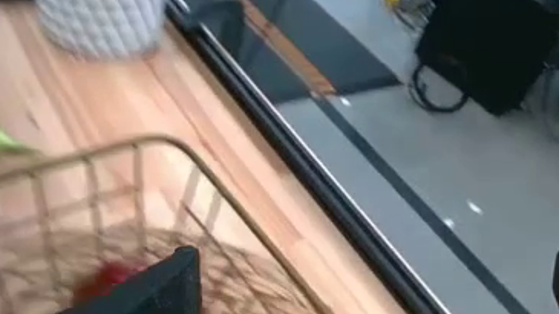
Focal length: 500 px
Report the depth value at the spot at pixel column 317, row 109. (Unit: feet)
6.8 ft
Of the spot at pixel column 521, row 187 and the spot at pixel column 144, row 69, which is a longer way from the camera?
The spot at pixel column 521, row 187
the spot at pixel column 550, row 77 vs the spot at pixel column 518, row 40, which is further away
The spot at pixel column 550, row 77
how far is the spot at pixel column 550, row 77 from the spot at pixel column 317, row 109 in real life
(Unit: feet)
5.0 ft
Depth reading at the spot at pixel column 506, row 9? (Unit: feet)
7.1 ft
